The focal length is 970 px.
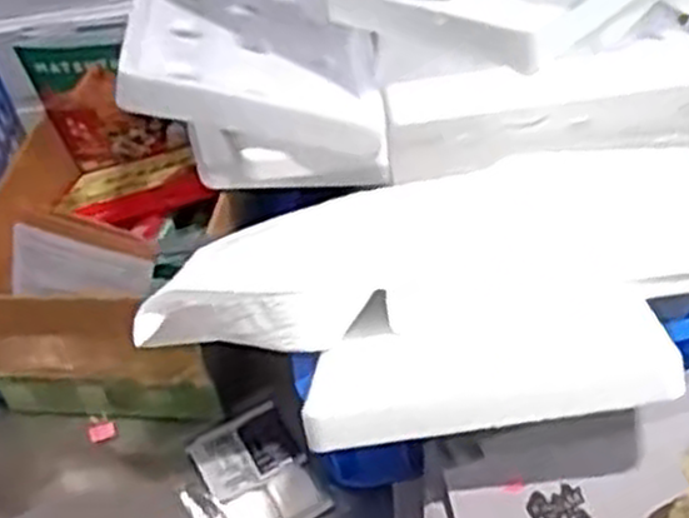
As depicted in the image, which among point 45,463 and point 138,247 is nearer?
point 138,247

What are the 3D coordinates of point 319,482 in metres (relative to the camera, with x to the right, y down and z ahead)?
(-0.017, 0.165, 0.727)

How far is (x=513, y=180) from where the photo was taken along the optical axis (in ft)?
2.143

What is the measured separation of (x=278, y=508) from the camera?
0.715m

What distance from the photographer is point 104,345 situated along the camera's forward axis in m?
0.753

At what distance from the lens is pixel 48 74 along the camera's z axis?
0.843 m

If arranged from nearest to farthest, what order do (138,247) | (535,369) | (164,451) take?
(535,369)
(138,247)
(164,451)

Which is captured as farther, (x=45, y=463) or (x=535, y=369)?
(x=45, y=463)

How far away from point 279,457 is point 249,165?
0.735 ft

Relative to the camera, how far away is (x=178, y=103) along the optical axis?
694mm

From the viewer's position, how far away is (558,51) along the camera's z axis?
62.0cm

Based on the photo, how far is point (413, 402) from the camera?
575 mm

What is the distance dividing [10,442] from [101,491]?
0.100 m

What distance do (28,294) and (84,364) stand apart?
0.320 feet

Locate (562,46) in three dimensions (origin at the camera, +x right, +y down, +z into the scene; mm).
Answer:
(143, -139, 621)

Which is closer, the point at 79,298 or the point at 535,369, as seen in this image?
the point at 535,369

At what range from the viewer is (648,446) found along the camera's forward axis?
2.093ft

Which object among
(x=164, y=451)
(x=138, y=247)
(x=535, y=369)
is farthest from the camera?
(x=164, y=451)

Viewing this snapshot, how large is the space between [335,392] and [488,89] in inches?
8.69

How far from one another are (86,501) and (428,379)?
323 millimetres

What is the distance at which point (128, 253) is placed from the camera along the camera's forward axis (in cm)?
68.7

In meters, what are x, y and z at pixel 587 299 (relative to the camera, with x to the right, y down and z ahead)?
(0.155, 0.026, 0.606)

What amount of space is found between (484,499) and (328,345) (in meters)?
0.147
